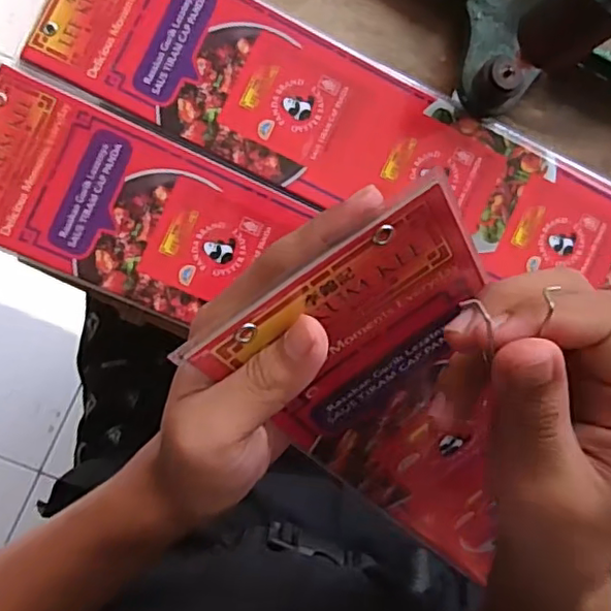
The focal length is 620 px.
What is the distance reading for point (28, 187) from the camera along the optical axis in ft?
1.400

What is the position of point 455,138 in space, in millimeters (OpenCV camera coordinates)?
(111, -123, 444)

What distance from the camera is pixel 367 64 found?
43.5 centimetres

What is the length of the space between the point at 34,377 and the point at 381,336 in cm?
107.5

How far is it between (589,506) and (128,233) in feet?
1.101

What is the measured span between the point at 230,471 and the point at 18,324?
3.520 feet

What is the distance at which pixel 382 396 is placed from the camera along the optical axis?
29.2 cm

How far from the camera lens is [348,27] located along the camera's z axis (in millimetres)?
456

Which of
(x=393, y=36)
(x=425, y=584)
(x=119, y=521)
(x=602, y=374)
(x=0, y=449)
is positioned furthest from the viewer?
(x=0, y=449)

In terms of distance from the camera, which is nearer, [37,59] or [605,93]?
[37,59]

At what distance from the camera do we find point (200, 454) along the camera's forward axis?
226mm

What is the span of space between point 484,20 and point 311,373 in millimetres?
327

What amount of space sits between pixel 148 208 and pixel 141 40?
4.49 inches

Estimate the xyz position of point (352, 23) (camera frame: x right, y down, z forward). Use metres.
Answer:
(0.036, -0.214, 0.456)

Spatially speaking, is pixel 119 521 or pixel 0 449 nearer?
pixel 119 521

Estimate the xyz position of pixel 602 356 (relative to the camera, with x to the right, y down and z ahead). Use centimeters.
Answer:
(9.6, 1.6, 19.6)

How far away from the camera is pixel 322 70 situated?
43.2cm

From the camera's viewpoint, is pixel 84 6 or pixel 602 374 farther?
pixel 84 6

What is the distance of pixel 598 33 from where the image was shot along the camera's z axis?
30.1cm

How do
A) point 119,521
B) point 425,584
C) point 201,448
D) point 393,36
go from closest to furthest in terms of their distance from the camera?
point 201,448 → point 119,521 → point 425,584 → point 393,36

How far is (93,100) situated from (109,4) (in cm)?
6.5

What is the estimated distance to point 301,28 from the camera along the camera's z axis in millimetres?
429

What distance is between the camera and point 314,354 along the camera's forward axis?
0.721ft
